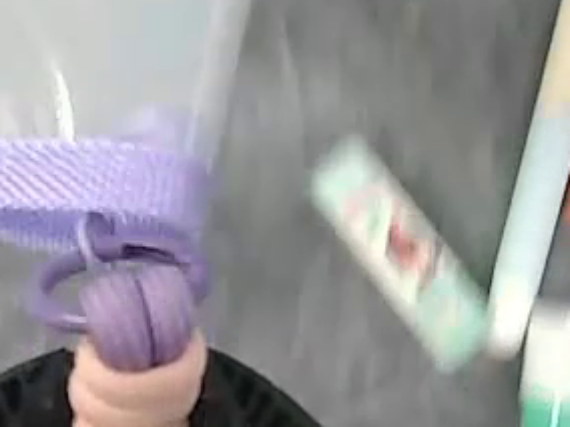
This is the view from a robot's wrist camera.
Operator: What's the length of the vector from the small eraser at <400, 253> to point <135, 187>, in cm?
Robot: 13.7 centimeters or so.
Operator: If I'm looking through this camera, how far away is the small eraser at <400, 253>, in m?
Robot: About 0.251 meters.
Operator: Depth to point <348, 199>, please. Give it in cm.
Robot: The depth is 25.4 centimeters.
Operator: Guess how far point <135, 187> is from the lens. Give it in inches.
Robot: Estimated at 4.9 inches.
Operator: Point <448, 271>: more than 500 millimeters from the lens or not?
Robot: No
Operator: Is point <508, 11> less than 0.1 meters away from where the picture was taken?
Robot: No
